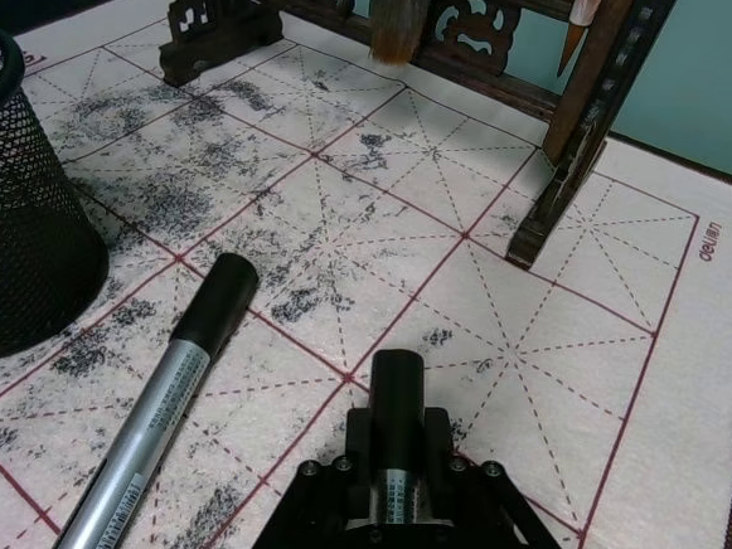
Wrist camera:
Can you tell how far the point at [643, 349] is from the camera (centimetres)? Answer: 21.2 centimetres
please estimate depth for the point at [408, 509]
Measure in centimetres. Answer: 14.7 centimetres
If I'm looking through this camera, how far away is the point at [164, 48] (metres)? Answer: 0.307 metres
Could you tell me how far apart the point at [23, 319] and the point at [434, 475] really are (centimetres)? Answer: 16.1 centimetres
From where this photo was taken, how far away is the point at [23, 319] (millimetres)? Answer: 188 millimetres
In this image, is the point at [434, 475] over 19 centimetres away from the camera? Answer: no
